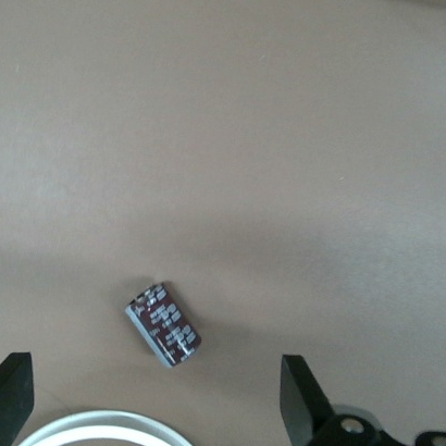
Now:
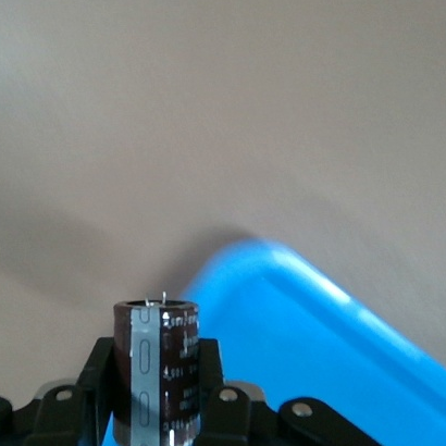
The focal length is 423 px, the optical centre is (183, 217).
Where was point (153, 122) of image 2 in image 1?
out of view
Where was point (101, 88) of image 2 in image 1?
[412, 389]
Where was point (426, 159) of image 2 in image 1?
out of view
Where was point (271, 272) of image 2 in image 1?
out of view
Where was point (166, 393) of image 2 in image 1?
moved
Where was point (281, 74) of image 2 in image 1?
out of view
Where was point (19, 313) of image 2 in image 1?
out of view
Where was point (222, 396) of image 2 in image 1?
on the gripper
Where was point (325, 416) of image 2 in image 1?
on the gripper
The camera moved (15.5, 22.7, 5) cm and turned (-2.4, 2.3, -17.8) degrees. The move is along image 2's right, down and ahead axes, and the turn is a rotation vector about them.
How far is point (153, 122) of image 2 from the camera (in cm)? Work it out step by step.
Match in image 1: out of view, so can't triangulate
Depth ≈ 25.6 cm
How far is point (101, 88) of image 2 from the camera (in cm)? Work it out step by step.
Match in image 1: (412, 389)
Lens distortion: small
With the camera's turn undone = (412, 389) rotated by (2.4, -2.3, 17.8) degrees = (329, 423)
Disparity in y = 423 − 88 = 335 px
Pixels from centre = 423 − 217 = 206 px
Depth = (focal length × move down − pixels from centre × move ahead) ÷ disparity = (423 × 22.7 − 206 × 5) ÷ 335 = (9602.1 − 1030) ÷ 335 = 8572.1 ÷ 335 = 25.6 cm
